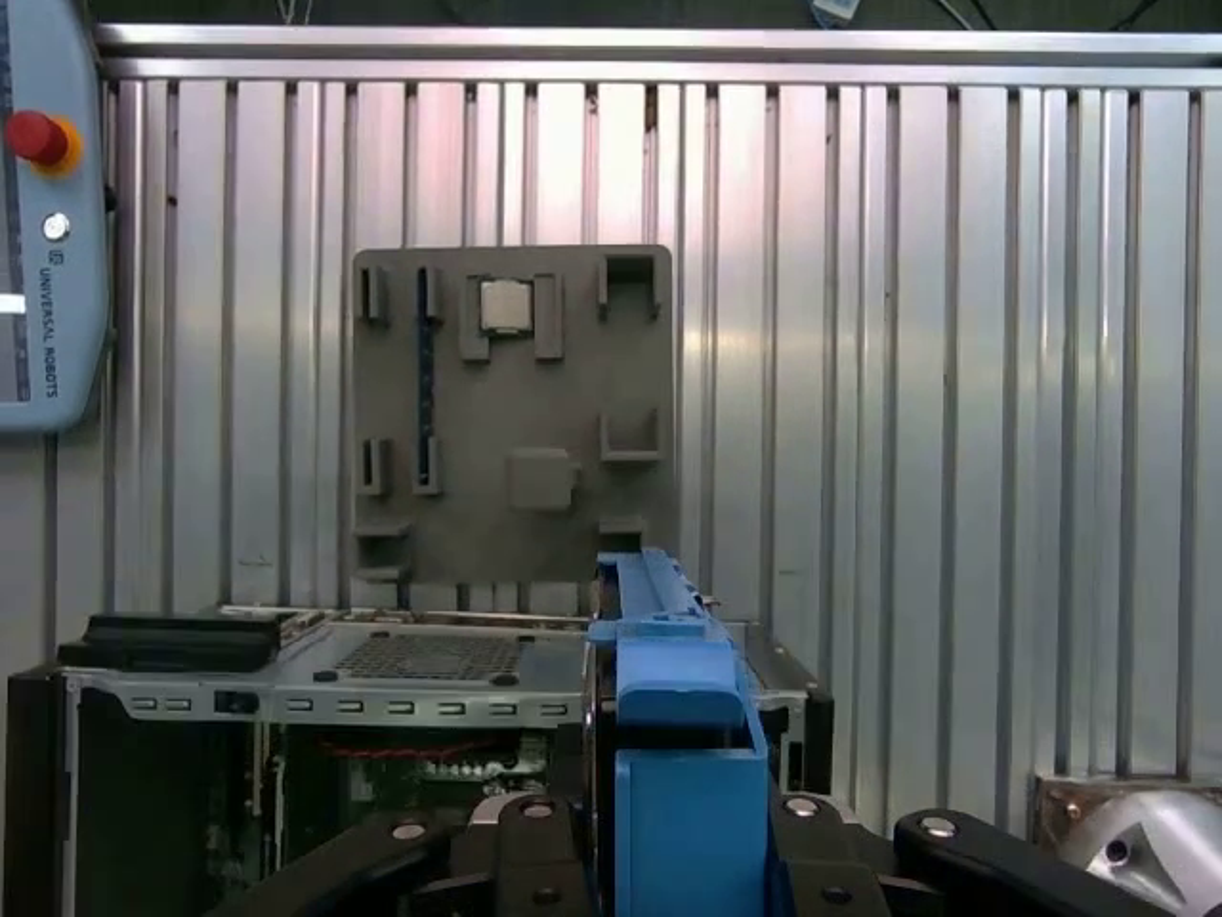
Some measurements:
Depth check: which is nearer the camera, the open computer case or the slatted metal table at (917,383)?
The open computer case.

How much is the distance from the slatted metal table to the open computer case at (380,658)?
Roughly 37.2 centimeters.

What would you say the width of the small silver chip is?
Roughly 3.1 centimeters.

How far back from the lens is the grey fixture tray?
Roughly 49.3 centimeters.

